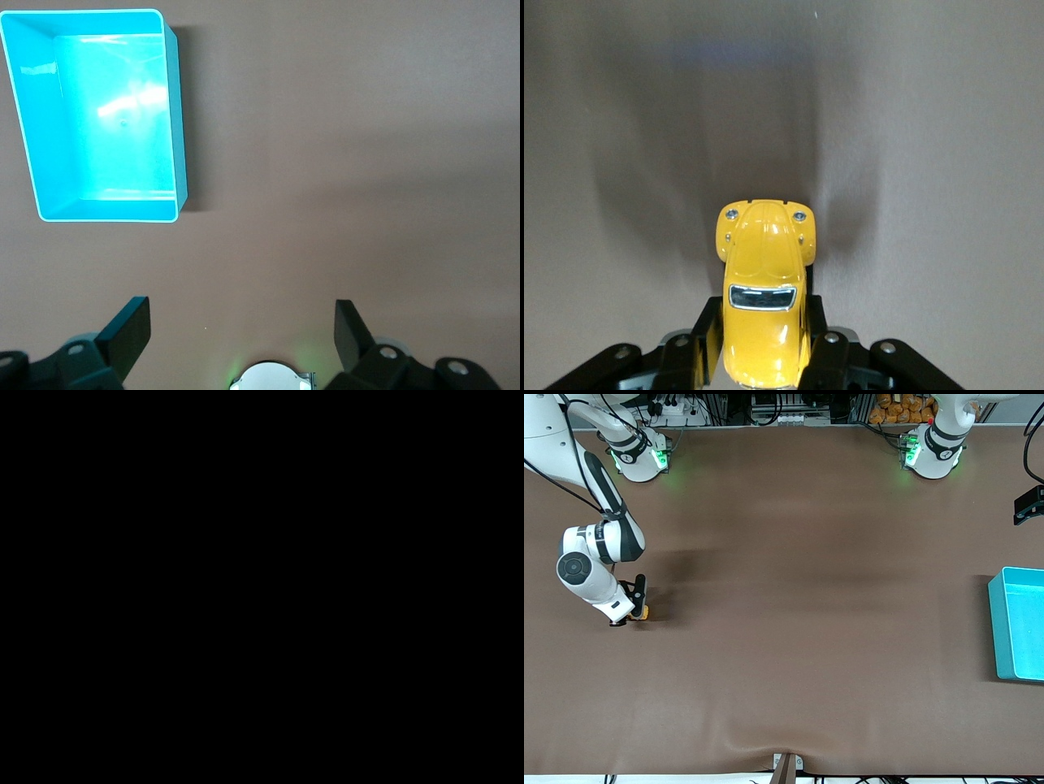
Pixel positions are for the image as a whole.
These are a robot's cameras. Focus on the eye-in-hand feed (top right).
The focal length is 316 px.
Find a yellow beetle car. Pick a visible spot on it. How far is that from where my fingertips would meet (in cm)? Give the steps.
Where the fingertips would meet: at (765, 310), depth ≈ 16.4 cm
Yellow beetle car: at (762, 305), depth ≈ 12.2 cm
Ahead = object depth − fingertip depth = 12.2 − 16.4 = -4.2 cm
Right of the fingertips ≈ 0.2 cm
Down from the fingertips ≈ -1.7 cm
Straight-line distance = √(ahead² + right² + down²) = √((-4.2)² + 0.2² + (-1.7)²) = 4.5 cm
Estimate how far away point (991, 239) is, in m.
0.155
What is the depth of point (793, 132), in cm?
15.1
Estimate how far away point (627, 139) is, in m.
0.155
